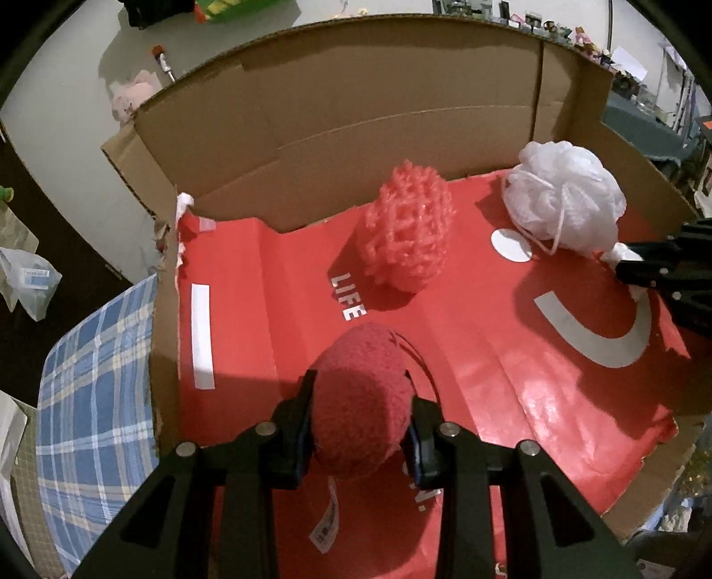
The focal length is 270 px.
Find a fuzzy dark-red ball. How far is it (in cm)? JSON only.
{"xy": [361, 401], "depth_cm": 7.8}
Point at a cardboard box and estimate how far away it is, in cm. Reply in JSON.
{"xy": [356, 112], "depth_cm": 13.4}
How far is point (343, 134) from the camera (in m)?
0.14
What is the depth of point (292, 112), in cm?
12.2
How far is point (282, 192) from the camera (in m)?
0.17
